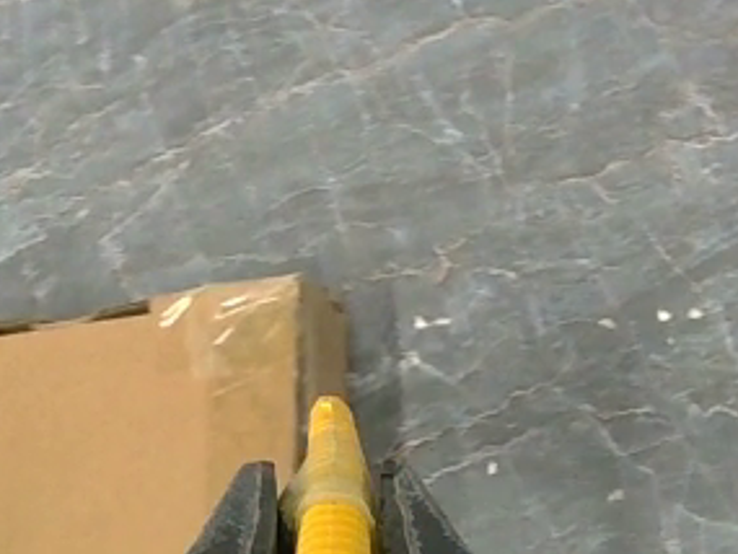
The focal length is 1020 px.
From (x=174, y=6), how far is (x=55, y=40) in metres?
0.044

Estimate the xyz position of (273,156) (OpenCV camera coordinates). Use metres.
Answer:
(-0.028, -0.034, 0.296)

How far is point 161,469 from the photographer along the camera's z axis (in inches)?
9.28

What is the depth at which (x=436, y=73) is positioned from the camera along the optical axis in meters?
0.288

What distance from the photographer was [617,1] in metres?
0.277

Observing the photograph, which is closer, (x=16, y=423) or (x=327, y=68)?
(x=16, y=423)

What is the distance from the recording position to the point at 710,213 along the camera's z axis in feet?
0.823

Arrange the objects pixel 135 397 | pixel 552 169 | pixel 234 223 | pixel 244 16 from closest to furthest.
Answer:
pixel 135 397 → pixel 552 169 → pixel 234 223 → pixel 244 16

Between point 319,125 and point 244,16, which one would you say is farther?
point 244,16

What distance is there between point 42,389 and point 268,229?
0.252 ft

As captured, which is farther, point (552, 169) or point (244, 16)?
point (244, 16)

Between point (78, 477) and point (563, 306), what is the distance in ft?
0.416

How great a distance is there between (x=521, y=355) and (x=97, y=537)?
113 mm

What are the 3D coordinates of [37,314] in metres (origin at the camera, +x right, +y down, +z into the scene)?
(-0.100, 0.012, 0.304)

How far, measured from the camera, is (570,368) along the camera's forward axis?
249mm

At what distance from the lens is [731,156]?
0.254 meters

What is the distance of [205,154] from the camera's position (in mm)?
304

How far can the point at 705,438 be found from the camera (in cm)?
23.4

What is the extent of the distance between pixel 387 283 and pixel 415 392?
1.23 inches

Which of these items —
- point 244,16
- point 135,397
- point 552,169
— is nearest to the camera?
point 135,397

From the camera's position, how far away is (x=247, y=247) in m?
0.289

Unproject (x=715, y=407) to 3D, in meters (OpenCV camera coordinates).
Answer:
(0.081, 0.031, 0.235)

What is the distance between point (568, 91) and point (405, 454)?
0.105 m
